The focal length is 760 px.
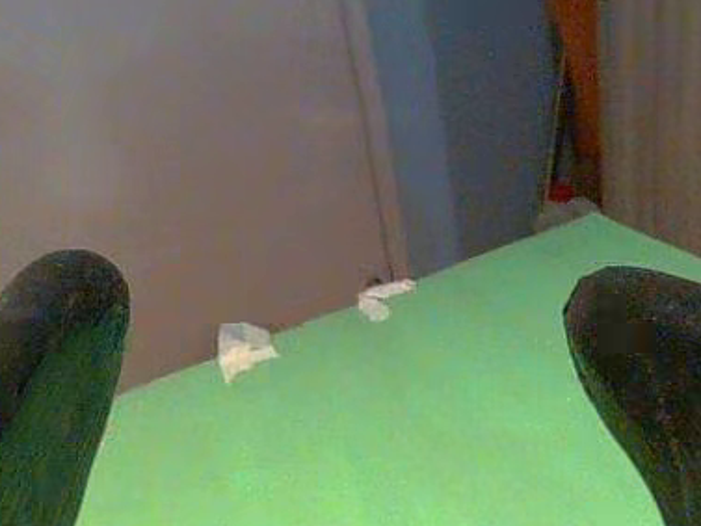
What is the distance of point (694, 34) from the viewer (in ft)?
2.67

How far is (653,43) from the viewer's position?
873 millimetres

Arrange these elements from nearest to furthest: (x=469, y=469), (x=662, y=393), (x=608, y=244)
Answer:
(x=662, y=393) → (x=469, y=469) → (x=608, y=244)

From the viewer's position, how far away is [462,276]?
0.64m

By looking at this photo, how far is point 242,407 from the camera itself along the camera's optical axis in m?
0.54

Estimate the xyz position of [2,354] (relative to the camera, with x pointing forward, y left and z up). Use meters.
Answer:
(0.071, 0.033, -0.009)

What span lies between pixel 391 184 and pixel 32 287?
111.8 centimetres

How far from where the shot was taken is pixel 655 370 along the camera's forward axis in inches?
3.40

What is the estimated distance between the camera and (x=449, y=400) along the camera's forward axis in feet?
1.67

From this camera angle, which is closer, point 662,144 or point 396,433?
point 396,433

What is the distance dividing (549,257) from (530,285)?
0.154 ft

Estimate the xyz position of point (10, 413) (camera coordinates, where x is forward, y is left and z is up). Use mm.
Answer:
(65, 30, -13)

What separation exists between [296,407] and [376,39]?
0.70m

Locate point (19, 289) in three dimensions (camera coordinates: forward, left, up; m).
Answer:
(0.086, 0.038, -0.003)

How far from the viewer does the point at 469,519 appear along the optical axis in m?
0.42

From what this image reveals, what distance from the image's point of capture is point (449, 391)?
0.52m

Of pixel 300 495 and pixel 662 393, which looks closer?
pixel 662 393

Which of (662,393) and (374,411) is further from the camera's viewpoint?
(374,411)

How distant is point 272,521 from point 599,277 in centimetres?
38.5

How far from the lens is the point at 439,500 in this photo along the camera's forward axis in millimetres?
438

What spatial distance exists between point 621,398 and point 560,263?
1.820 ft

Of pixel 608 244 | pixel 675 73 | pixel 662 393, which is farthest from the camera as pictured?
pixel 675 73

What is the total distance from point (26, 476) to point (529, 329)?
1.691 ft
